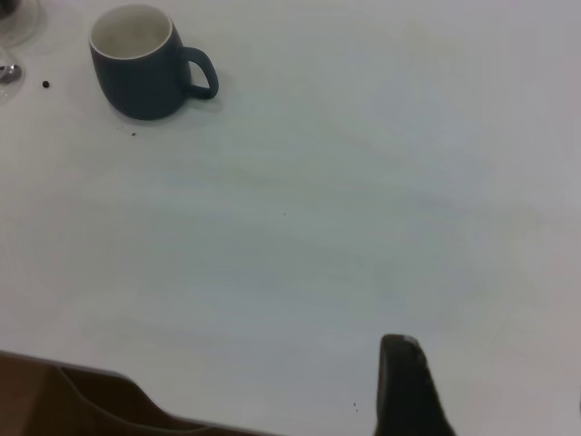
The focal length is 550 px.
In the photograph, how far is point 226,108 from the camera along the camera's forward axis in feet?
1.952

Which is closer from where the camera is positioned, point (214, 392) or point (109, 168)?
point (214, 392)

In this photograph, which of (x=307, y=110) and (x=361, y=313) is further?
(x=307, y=110)

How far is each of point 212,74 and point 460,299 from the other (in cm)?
32.1

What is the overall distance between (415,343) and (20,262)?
0.362 m

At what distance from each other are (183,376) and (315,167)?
0.236 m

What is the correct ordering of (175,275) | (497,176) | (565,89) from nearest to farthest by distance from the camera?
(175,275)
(497,176)
(565,89)

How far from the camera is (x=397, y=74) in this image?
0.613m

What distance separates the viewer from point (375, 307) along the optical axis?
48.3 centimetres

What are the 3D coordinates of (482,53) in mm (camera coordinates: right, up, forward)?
(213, 183, 625)

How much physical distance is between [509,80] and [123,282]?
0.451 metres

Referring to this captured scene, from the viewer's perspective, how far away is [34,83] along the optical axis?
24.32 inches

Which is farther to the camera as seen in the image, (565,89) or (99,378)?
(565,89)

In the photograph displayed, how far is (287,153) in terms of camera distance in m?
0.565

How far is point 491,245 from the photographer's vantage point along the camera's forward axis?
1.673 feet

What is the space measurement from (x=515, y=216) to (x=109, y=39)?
1.359ft

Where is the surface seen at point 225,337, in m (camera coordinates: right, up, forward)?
(-0.055, -0.102, 0.473)

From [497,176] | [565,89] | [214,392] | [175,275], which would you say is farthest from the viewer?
[565,89]

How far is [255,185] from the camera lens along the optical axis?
0.547m

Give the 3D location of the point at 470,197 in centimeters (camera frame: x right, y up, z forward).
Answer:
(17.3, 2.0, 53.5)

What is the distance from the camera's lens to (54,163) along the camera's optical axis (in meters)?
0.564

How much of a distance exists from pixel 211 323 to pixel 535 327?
27.5 centimetres

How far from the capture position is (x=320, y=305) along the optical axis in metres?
0.485
